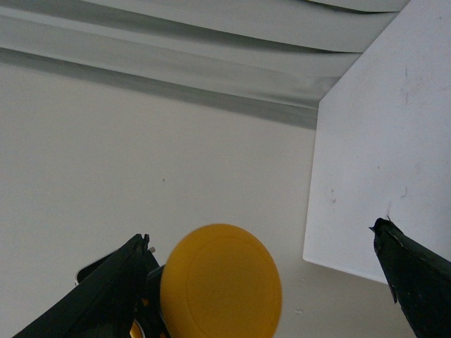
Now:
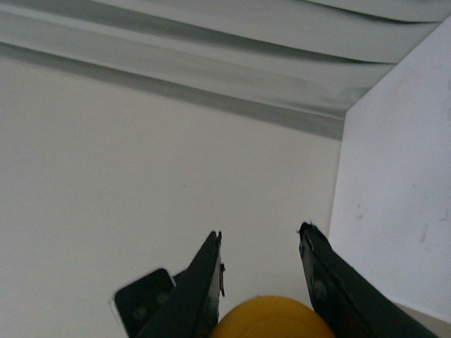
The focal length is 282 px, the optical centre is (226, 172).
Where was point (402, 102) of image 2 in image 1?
[368, 89]
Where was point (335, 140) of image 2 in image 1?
[309, 129]
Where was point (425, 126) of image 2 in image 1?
[388, 111]
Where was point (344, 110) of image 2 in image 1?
[317, 100]
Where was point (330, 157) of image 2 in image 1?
[305, 146]
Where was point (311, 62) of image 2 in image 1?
[282, 53]
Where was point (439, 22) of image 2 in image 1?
[397, 12]
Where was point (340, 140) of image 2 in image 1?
[314, 129]
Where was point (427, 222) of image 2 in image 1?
[390, 200]
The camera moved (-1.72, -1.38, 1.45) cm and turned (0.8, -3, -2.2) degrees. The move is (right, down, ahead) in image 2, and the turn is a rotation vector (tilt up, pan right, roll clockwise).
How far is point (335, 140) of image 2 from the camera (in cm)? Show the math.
Same point in image 1: (309, 129)
Lens distortion: small
Corrected for the turn = (309, 129) rotated by (-0.8, 3, 2.2) degrees = (327, 136)
Parallax in x = 327 - 335 = -8 px, too small to triangulate
Depth by eye ≈ 83.0 cm
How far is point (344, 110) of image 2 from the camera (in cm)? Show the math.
Same point in image 1: (317, 100)
Lens distortion: small
Corrected for the turn = (317, 100) rotated by (-0.8, 3, 2.2) degrees = (336, 107)
Parallax in x = 336 - 344 = -8 px, too small to triangulate
Depth by eye ≈ 80.3 cm
